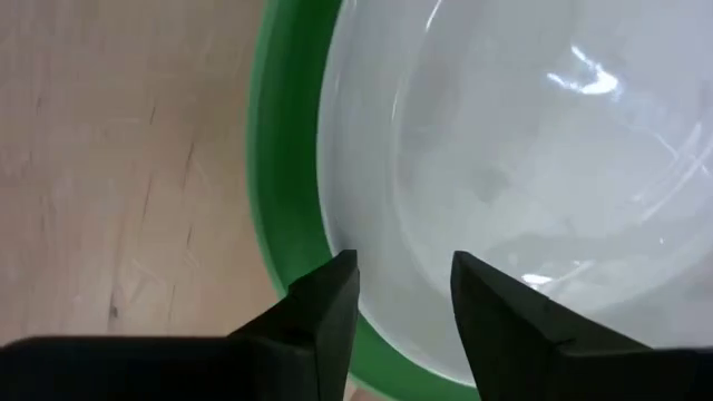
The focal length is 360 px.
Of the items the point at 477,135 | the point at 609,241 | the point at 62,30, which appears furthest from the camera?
the point at 609,241

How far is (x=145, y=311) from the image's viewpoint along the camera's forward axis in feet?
0.503

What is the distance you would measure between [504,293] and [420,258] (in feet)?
0.257

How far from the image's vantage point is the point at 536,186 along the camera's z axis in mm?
147

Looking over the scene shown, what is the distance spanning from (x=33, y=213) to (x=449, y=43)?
0.154m

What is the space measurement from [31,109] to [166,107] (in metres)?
0.039

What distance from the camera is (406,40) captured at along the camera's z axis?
4.58 inches

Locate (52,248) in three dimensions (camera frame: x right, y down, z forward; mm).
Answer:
(-114, 16, 132)

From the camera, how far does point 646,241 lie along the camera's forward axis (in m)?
0.167

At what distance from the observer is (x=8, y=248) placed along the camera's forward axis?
0.129m

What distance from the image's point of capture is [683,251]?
17.1cm

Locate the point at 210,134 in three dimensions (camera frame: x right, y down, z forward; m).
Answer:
(-0.051, -0.024, 0.122)

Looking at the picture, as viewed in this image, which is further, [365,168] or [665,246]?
[665,246]

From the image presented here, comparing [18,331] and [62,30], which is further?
[18,331]

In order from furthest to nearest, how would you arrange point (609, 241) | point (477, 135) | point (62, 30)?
point (609, 241) → point (477, 135) → point (62, 30)

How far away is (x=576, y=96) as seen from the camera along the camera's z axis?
5.27 inches

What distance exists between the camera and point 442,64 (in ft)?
0.400

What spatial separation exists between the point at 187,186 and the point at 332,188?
0.175ft

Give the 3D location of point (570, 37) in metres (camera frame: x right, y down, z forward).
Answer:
(0.073, -0.058, 0.123)

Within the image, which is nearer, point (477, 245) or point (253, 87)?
point (253, 87)

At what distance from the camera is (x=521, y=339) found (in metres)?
0.063

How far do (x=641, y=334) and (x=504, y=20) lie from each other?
6.72 inches
